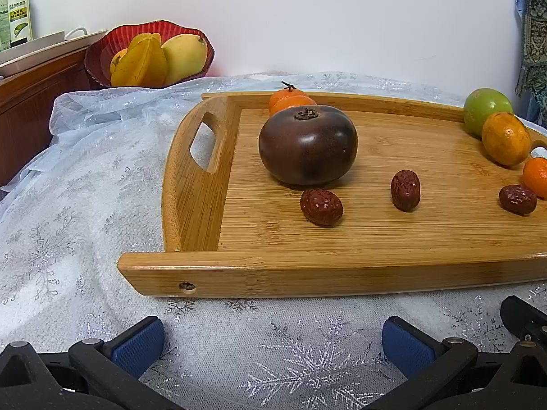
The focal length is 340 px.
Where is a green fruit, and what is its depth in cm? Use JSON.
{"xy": [487, 109], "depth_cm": 27.4}
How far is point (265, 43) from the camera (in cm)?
58.5
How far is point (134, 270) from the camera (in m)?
0.14
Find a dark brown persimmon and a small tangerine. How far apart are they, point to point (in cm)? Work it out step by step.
Dark brown persimmon: at (307, 145), depth ≈ 19.3 cm
Small tangerine: at (540, 178), depth ≈ 21.2 cm
Gap in the image plane ≈ 20.1 cm
Depth gap = 21.2 - 19.3 = 1.9 cm
Total distance = √(gap in the image plane² + depth gap²) = √(20.1² + 1.9²) = 20.2 cm
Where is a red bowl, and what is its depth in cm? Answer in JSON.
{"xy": [106, 46], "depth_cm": 44.3}
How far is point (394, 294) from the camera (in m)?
0.16
